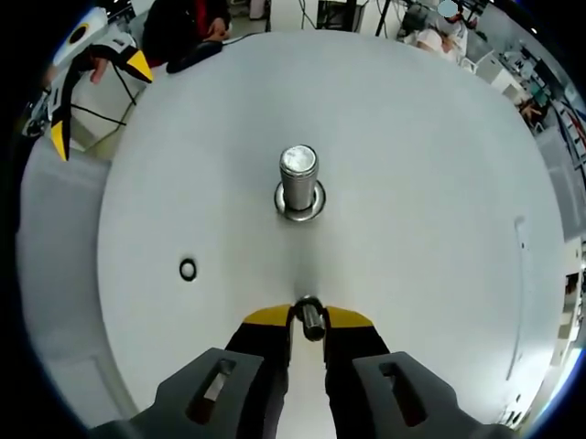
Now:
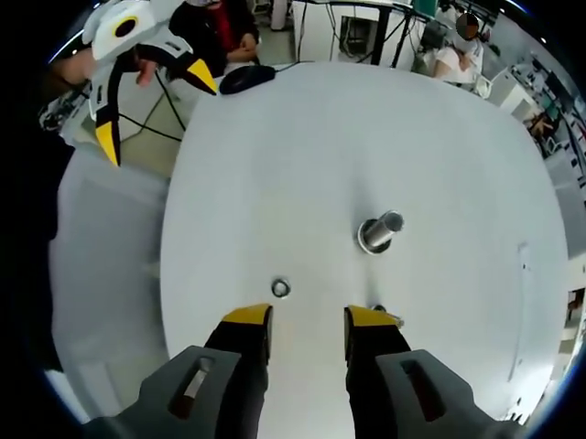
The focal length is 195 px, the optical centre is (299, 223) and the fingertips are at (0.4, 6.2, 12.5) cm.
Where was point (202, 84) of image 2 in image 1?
[139, 73]
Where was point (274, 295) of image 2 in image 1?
[183, 278]
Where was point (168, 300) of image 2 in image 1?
[104, 291]
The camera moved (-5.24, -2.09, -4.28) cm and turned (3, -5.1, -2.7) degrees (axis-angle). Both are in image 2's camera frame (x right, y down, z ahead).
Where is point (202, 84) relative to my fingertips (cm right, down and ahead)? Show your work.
In image 1: (139, 73)
Lens distortion: too large to triangulate
Depth ≈ 14.7 cm
Right of the camera ≈ -10.2 cm
Down from the camera ≈ -14.7 cm
From the fingertips = (right, down, depth) - fingertips = (-10.2, -14.7, 14.7) - (0.4, 6.2, 12.5) = (-10.6, -20.9, 2.2) cm
Would closing now pinch that exact spot? no
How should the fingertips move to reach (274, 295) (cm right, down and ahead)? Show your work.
In image 1: (183, 278)
Lens distortion: too large to triangulate
Depth ≈ 18.2 cm
Right of the camera ≈ -2.5 cm
Down from the camera ≈ 7.1 cm
From the fingertips = (right, down, depth) - fingertips = (-2.5, 7.1, 18.2) - (0.4, 6.2, 12.5) = (-2.9, 0.9, 5.7) cm
Would closing now pinch that exact spot? no
